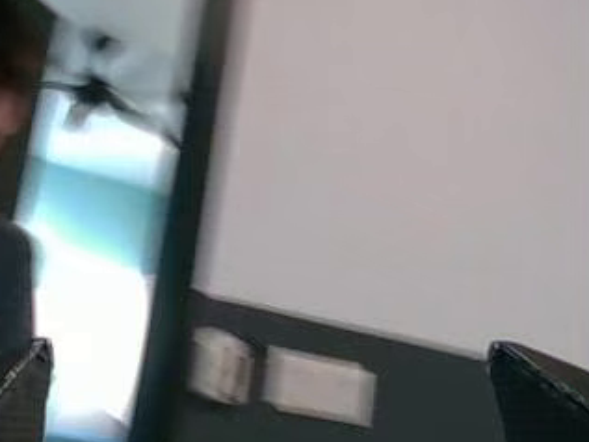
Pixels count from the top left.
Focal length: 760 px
the spot at pixel (201, 338) rearward offset from the spot at pixel (49, 350) - 90.3 centimetres
which farther the spot at pixel (493, 363) or the spot at pixel (184, 363) - the spot at pixel (184, 363)
lens-to-spot at pixel (565, 381) distance - 9.4 centimetres
the spot at pixel (283, 396) camera range - 104.6 centimetres
the spot at pixel (586, 392) depth value - 9.1 centimetres
the spot at pixel (201, 338) to the spot at pixel (493, 363) straight line - 92.0 centimetres
